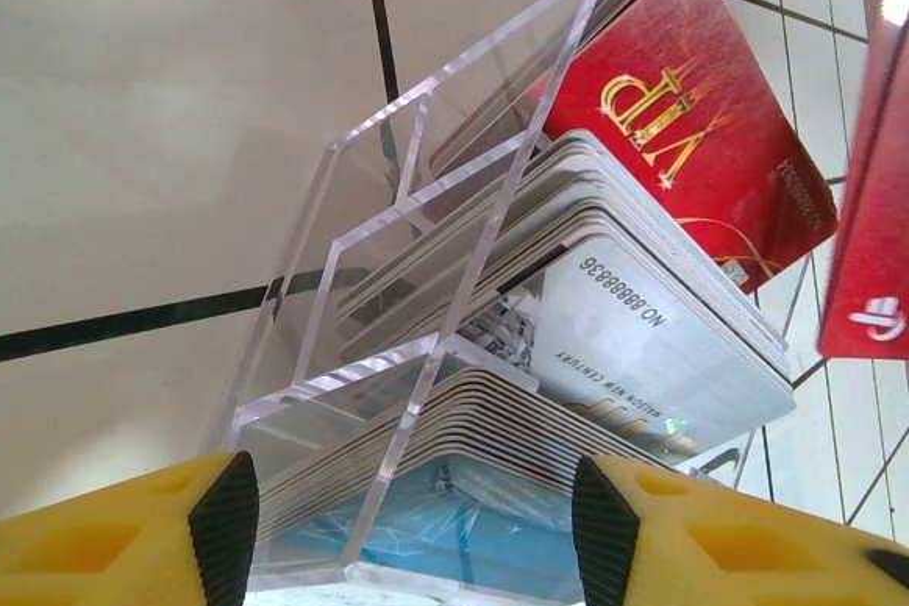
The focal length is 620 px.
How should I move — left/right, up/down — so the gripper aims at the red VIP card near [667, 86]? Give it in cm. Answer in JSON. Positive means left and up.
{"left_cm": -4.1, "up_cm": 5.3}
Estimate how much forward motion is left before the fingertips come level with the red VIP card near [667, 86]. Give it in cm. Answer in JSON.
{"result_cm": 3.4}
